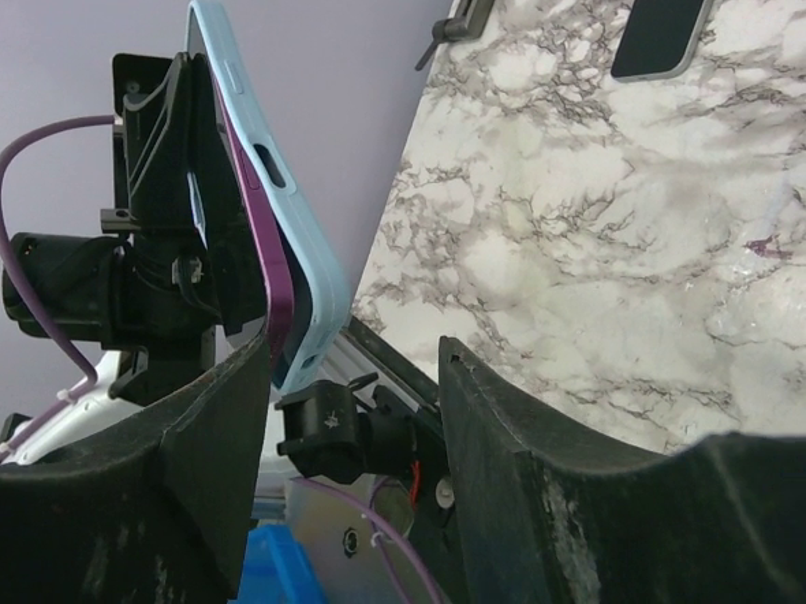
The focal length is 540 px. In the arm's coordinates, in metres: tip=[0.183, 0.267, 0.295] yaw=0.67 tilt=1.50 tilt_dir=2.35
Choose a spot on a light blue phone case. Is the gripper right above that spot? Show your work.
Light blue phone case: at (328, 283)
Spot straight below the gripper: right of the picture
Error right in the picture ~ 0.002 m
Error up in the picture ~ 0.017 m
Picture right, in the arm's axes = (cos(yaw), sin(yaw)) = (cos(0.67), sin(0.67)) = (0.784, 0.621)
Picture up, in the arm's axes = (-sin(yaw), cos(yaw)) = (-0.621, 0.784)
Move = error right * picture right + error up * picture up = 0.002 * (0.784, 0.621) + 0.017 * (-0.621, 0.784) = (-0.009, 0.015) m
Goal = tip + move = (0.183, 0.267) + (-0.009, 0.015) = (0.174, 0.282) m
Distance to move = sqrt((-0.009)**2 + 0.015**2) = 0.017 m
Lined up (within 0.02 m)? 0.017 < 0.02, so yes
